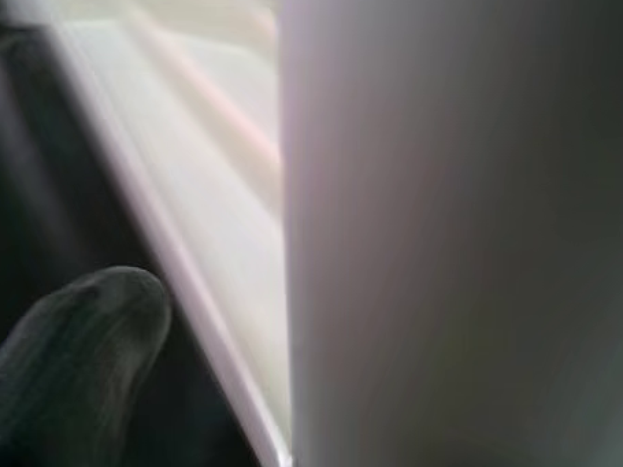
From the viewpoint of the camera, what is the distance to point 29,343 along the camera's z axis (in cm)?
6.4

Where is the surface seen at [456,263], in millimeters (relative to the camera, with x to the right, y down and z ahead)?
(17, 4, 69)

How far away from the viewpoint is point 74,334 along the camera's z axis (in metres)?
0.067

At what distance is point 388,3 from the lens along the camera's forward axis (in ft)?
0.214

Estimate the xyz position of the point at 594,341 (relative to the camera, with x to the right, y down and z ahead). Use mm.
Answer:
(34, 13, 69)

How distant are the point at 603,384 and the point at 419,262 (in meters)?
0.027

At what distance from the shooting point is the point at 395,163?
71mm

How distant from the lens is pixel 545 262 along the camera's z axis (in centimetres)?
6.5

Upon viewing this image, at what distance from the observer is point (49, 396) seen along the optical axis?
2.36 inches

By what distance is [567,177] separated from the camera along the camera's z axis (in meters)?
0.059

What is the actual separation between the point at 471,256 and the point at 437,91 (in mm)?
20

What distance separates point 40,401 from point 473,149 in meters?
0.054

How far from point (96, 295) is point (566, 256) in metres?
0.059

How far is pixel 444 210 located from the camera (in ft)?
0.219

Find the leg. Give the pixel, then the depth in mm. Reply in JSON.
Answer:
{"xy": [489, 229], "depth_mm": 65}
